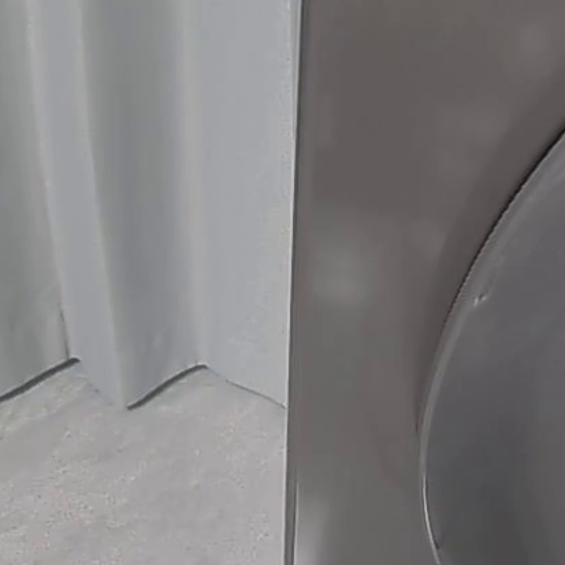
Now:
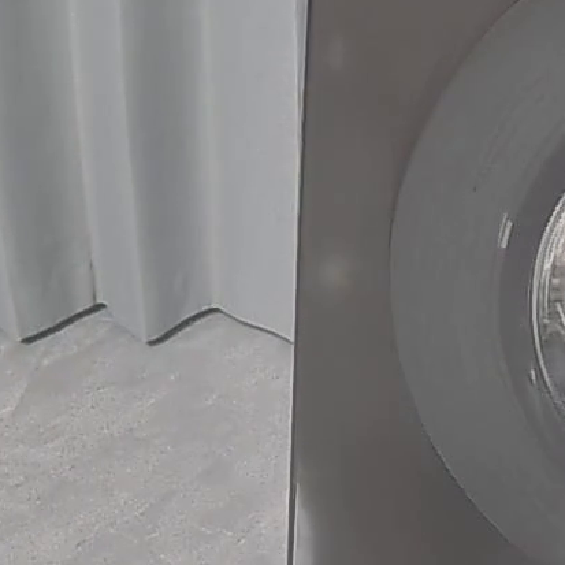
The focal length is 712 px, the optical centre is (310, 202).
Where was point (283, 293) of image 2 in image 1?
[276, 337]
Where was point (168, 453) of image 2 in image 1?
[146, 546]
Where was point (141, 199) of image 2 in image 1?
[113, 249]
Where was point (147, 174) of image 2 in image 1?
[119, 221]
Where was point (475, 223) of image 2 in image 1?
[542, 380]
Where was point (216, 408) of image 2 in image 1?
[202, 488]
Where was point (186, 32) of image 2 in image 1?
[163, 55]
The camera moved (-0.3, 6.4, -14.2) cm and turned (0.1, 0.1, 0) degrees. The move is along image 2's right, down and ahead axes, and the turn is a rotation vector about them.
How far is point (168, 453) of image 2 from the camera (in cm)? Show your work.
Same point in image 1: (146, 546)
Lens distortion: too large to triangulate
Depth by eye ~ 88.6 cm
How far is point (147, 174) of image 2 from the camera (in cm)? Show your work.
Same point in image 1: (119, 221)
Lens distortion: small
With the camera's turn undone = (119, 221) rotated by (-0.1, -0.1, 0) degrees = (118, 222)
Parallax in y = 222 - 174 = 48 px
Pixels from centre = 222 - 202 = 20 px
Depth = (focal length * move down - pixels from centre * move ahead) / parallax = (712 * 6.4 - 20 * (-14.2)) / 48 = (4556.8 - (-284)) / 48 = 4840.8 / 48 = 100.9 cm
